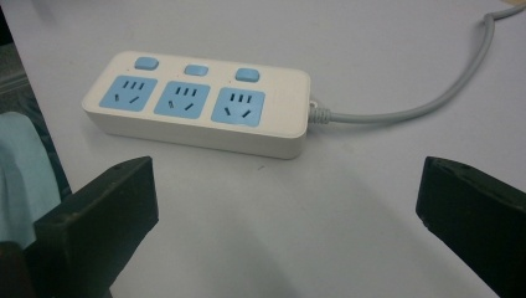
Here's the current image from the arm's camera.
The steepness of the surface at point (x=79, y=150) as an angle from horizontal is 0 degrees.
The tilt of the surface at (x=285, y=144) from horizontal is 88 degrees.
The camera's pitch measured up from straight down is 33 degrees.
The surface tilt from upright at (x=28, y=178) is 89 degrees.
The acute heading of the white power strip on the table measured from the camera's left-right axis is 9 degrees.
